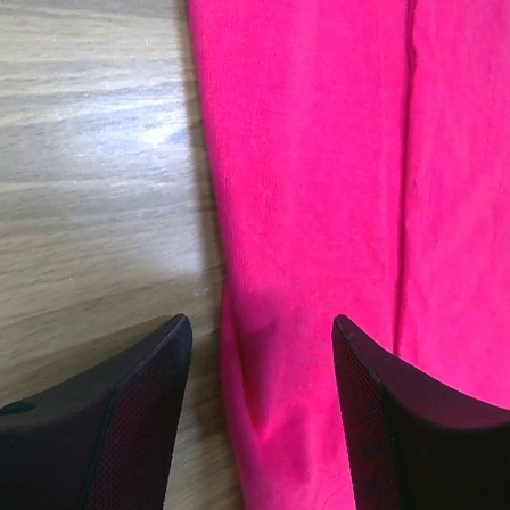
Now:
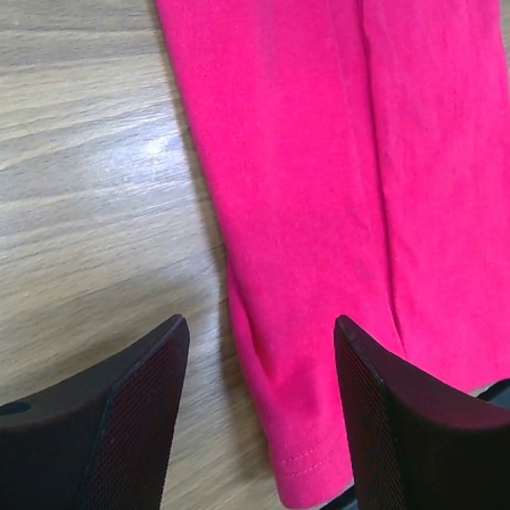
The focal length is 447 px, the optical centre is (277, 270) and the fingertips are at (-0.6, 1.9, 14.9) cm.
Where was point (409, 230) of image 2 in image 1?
[424, 271]
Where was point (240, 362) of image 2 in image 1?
[224, 406]
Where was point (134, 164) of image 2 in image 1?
[128, 155]
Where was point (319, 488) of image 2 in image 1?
out of view
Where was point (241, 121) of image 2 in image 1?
[265, 122]
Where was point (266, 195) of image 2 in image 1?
[282, 215]
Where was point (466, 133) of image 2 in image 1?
[494, 170]
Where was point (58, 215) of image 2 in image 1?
[20, 209]
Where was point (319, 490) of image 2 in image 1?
out of view
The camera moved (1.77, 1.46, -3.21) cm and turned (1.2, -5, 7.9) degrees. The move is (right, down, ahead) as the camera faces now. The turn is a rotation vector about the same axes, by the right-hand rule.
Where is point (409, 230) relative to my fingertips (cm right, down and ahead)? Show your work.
Match in image 1: (424, 271)
Lens distortion: small
With the camera's turn undone = (424, 271) rotated by (-1.2, 5, -7.9) degrees = (468, 257)
Parallax in x = 468 − 409 = 59 px
Pixels from centre = 468 − 277 = 191 px
Depth = (focal length × move right − pixels from centre × move ahead) / parallax = (447 × 1.77 − 191 × (-3.21)) / 59 = (791.19 − (-613.11)) / 59 = 1404.3 / 59 = 23.8 cm
Right of the camera = (x − centre x) × depth / focal length = (409 − 277) × 23.8 / 447 = 7.0 cm
Down from the camera = (y − centre y) × depth / focal length = (230 − 270) × 23.8 / 447 = -2.1 cm
Offset = (right, down, depth) − fingertips = (7.0, -2.1, 23.8) − (-0.6, 1.9, 14.9) = (7.6, -4.0, 8.9) cm
Between the fingers? no
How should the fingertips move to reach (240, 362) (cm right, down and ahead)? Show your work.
Match in image 1: (224, 406)
Lens distortion: small
With the camera's turn undone = (224, 406) rotated by (-1.2, 5, -7.9) degrees = (283, 419)
Parallax in y = 419 − 362 = 57 px
Pixels from centre = 419 − 270 = 149 px
Depth = (focal length × move down − pixels from centre × move ahead) / parallax = (447 × 1.46 − 149 × (-3.21)) / 57 = (652.62 − (-478.29)) / 57 = 1130.91 / 57 = 19.8 cm
Right of the camera = (x − centre x) × depth / focal length = (240 − 277) × 19.8 / 447 = -1.6 cm
Down from the camera = (y − centre y) × depth / focal length = (362 − 270) × 19.8 / 447 = 4.1 cm
Offset = (right, down, depth) − fingertips = (-1.6, 4.1, 19.8) − (-0.6, 1.9, 14.9) = (-1.0, 2.2, 4.9) cm
Between the fingers? no
